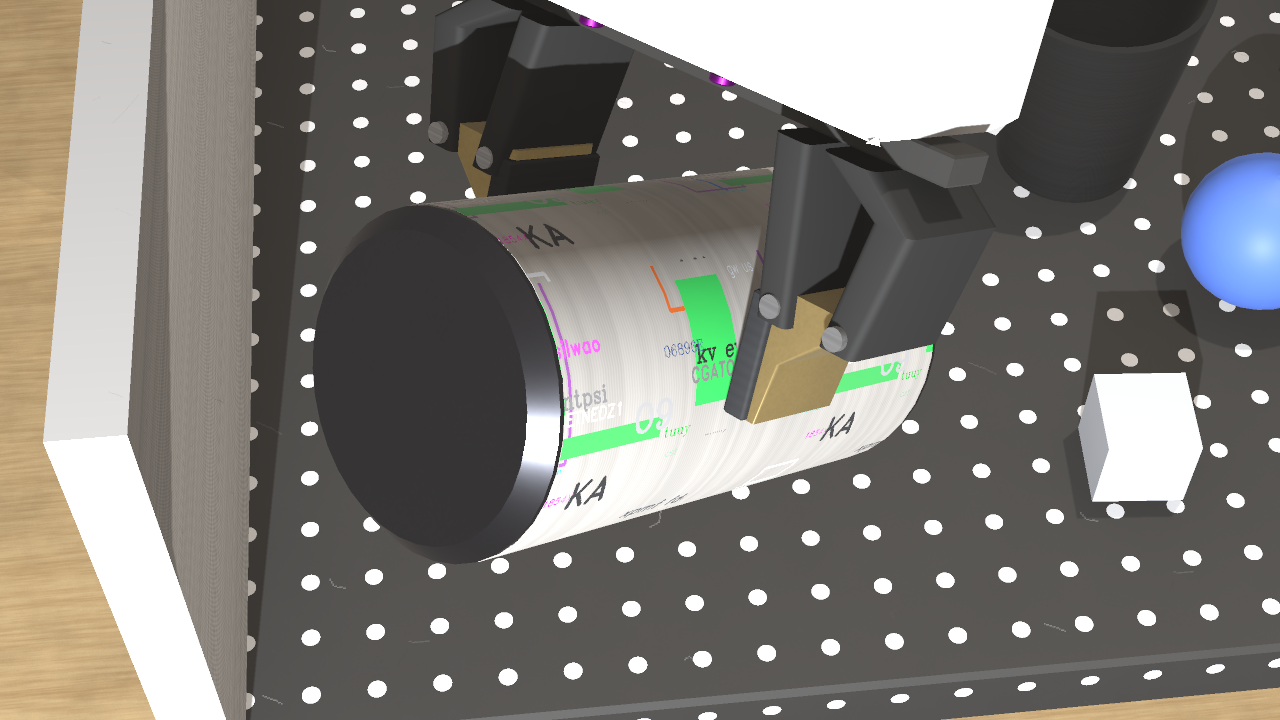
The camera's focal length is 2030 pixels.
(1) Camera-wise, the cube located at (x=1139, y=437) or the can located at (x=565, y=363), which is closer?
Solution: The can.
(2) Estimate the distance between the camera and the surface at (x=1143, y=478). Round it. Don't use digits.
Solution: Sixty-nine centimetres.
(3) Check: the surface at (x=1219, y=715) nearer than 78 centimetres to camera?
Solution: No.
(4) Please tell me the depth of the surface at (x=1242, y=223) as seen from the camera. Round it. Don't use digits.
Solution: Seventy-one centimetres.
